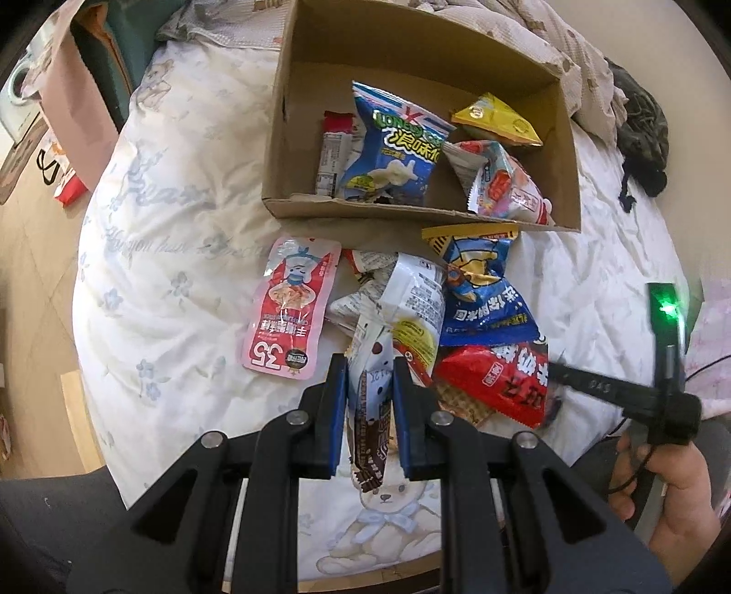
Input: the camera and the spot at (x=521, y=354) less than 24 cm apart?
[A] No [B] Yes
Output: B
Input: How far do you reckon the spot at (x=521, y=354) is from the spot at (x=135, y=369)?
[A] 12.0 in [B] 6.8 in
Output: A
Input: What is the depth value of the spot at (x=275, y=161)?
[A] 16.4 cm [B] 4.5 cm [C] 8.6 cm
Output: A
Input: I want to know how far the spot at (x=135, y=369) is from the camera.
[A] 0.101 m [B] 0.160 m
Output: B
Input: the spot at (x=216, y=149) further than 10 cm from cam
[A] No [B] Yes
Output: B
